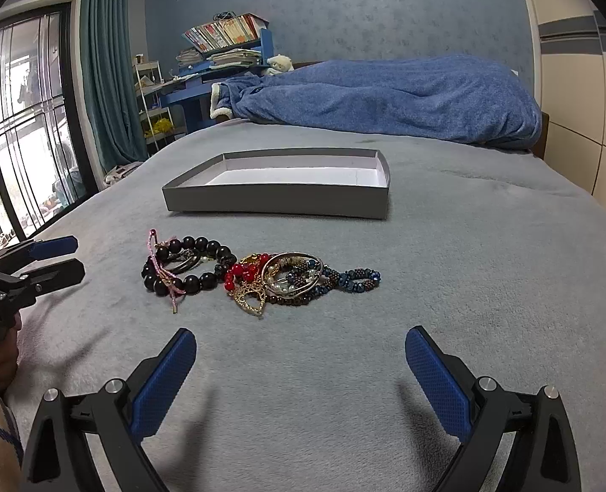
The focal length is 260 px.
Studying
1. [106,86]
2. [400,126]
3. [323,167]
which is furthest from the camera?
[106,86]

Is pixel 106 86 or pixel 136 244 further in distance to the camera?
pixel 106 86

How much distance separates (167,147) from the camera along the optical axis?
71.2cm

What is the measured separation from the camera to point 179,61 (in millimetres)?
1471

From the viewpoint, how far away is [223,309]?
17.8cm

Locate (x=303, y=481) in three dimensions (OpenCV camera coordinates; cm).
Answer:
(0.1, 10.3, 7.9)

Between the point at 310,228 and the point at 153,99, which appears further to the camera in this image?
the point at 153,99

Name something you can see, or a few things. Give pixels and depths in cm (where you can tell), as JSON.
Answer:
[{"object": "grey bed", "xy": [449, 278], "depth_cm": 18.7}, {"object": "gold pendant", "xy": [253, 299], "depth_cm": 18.5}, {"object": "blue beaded bracelet", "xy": [354, 278]}, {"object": "black bead bracelet", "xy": [188, 263]}, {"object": "shallow grey box", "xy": [275, 200], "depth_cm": 28.6}]

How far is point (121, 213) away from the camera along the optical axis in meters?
0.367

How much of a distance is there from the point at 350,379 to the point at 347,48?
1895mm

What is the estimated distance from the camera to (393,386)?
0.391 ft

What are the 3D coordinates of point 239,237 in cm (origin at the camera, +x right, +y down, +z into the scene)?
(-6.6, -0.9, 26.3)

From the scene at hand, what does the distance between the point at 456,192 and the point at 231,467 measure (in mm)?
413

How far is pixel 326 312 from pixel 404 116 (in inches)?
35.29

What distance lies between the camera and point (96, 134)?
4.537 ft

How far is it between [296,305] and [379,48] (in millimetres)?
1829

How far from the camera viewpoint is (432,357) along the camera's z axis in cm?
8.1

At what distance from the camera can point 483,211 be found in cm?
28.3
